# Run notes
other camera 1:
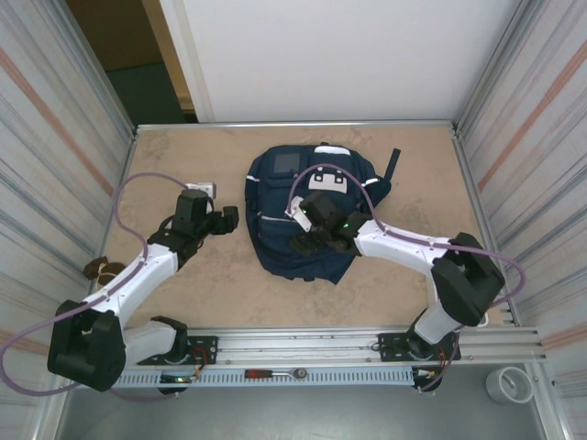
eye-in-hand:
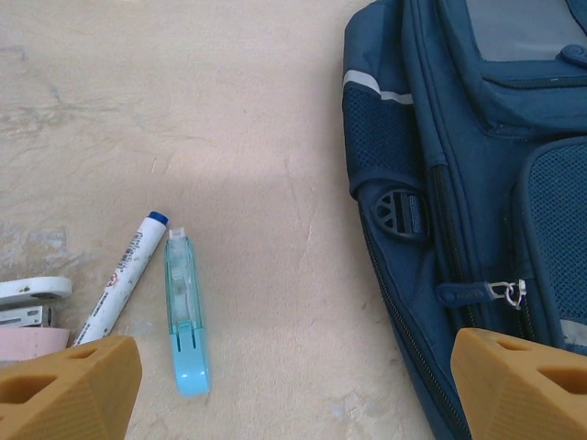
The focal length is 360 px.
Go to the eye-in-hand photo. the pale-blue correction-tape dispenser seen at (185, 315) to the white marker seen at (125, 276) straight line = 4cm
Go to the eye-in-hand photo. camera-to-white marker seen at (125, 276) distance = 20cm
